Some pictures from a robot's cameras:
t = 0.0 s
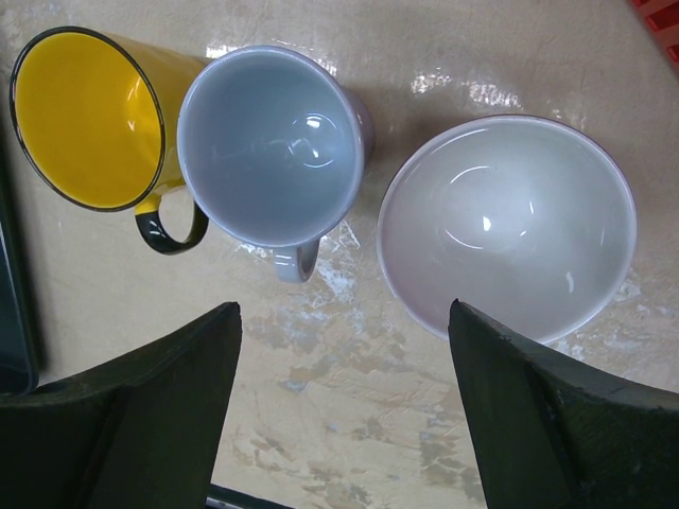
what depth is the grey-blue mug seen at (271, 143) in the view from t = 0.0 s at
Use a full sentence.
By my estimate, the grey-blue mug seen at (271, 143) in the view from t = 0.0 s is 23.9 cm from the camera.

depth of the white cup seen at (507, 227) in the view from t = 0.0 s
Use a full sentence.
Along the camera's viewing axis, the white cup seen at (507, 227) in the view from t = 0.0 s is 25.3 cm out.

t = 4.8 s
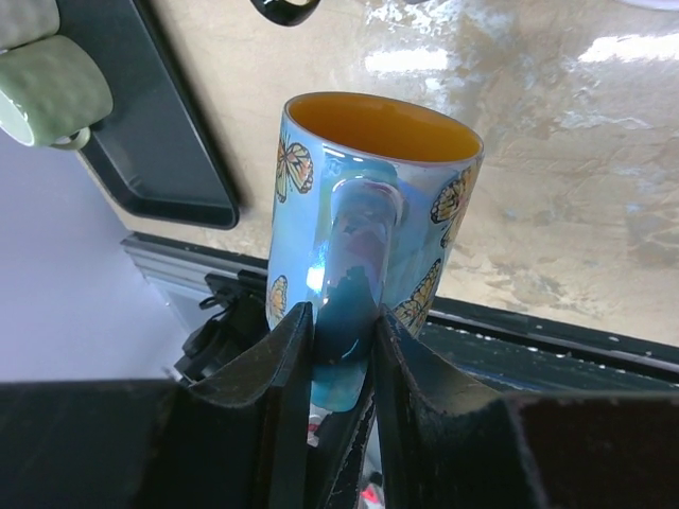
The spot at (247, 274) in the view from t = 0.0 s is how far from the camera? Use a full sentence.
The distance between the lens and the spot at (247, 274) in the view from t = 0.0 s is 31.4 cm.

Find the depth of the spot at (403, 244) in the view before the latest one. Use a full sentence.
From the lens, the spot at (403, 244) in the view before the latest one is about 21.7 cm away.

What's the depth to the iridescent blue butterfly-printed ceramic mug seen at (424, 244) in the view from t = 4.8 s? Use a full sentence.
The iridescent blue butterfly-printed ceramic mug seen at (424, 244) in the view from t = 4.8 s is at a depth of 15.4 cm.

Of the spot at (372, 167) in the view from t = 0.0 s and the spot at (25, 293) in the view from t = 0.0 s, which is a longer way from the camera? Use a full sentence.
Of the spot at (372, 167) in the view from t = 0.0 s and the spot at (25, 293) in the view from t = 0.0 s, the one sitting further away is the spot at (25, 293) in the view from t = 0.0 s.

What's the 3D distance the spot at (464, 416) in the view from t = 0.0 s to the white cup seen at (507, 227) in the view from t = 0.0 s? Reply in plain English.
Straight-line distance, the spot at (464, 416) in the view from t = 0.0 s to the white cup seen at (507, 227) in the view from t = 0.0 s: 15.4 cm.

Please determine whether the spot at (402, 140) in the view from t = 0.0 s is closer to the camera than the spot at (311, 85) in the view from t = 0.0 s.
No.

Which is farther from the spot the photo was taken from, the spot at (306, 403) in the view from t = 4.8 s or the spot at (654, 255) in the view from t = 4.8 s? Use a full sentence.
Of the spot at (306, 403) in the view from t = 4.8 s and the spot at (654, 255) in the view from t = 4.8 s, the one sitting further away is the spot at (654, 255) in the view from t = 4.8 s.

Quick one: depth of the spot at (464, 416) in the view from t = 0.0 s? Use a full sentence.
Measured from the camera, the spot at (464, 416) in the view from t = 0.0 s is 31.8 cm away.

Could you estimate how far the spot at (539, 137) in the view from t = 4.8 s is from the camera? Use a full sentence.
In camera coordinates, the spot at (539, 137) in the view from t = 4.8 s has a depth of 26.3 cm.

